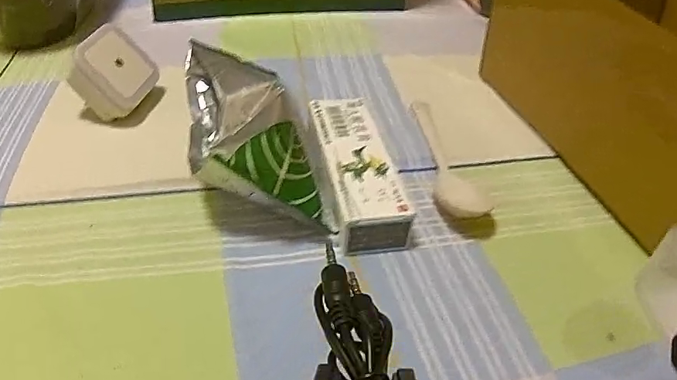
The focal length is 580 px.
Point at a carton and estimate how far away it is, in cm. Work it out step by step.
Location: (369, 174)
Edge pixels: (329, 180), (392, 165)
Apparent size = √((392 - 329)² + (180 - 165)²) = 65 px
Physical size ≈ 3.9 cm
Depth = focal length × physical size / apparent size = 580 × 3.9 / 65 = 34.8 cm
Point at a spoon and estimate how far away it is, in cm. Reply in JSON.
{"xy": [460, 197], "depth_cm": 34.6}
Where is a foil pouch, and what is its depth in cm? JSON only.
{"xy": [250, 136], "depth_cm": 30.9}
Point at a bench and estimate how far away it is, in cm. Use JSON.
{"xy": [72, 306], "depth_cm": 26.8}
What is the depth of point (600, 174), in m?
0.366
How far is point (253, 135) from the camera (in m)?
0.309
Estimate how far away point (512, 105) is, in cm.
45.6
